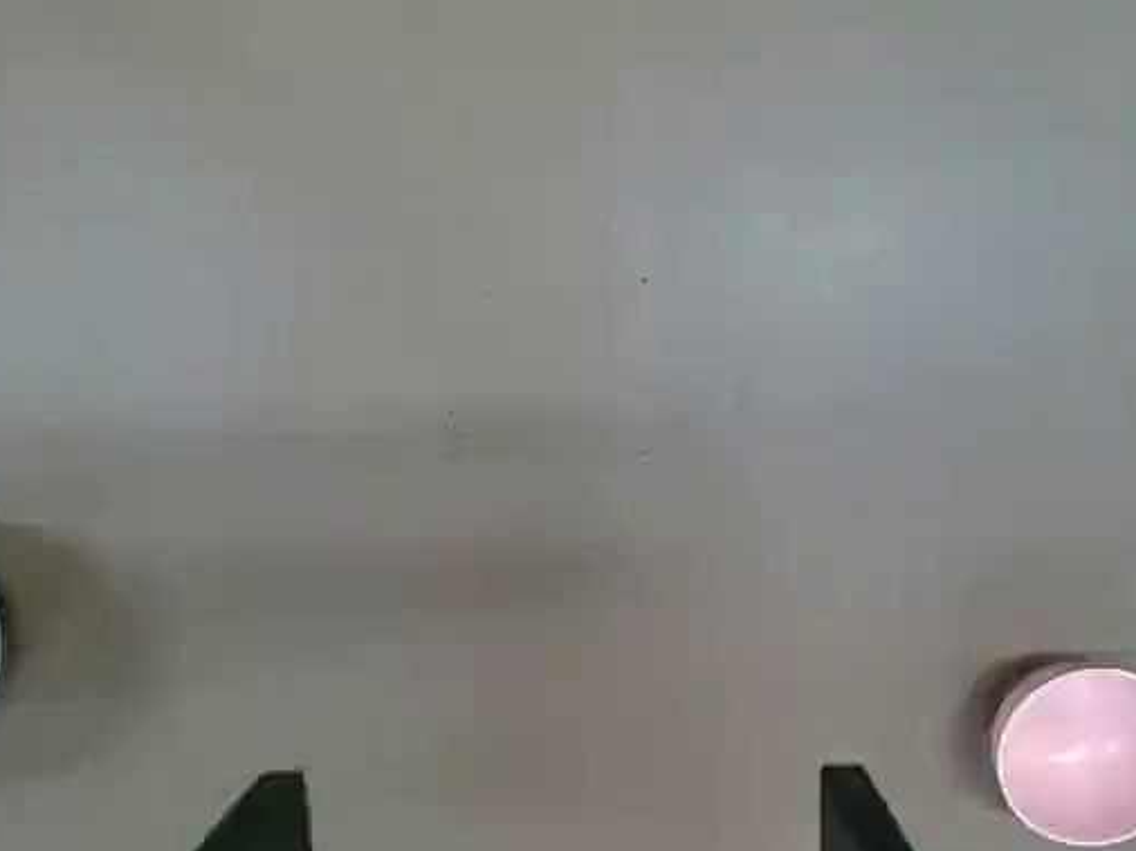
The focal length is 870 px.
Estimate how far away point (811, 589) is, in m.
0.594
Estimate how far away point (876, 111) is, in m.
0.545
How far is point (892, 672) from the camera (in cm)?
59.9
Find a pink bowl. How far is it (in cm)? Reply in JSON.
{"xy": [1094, 751], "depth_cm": 58.5}
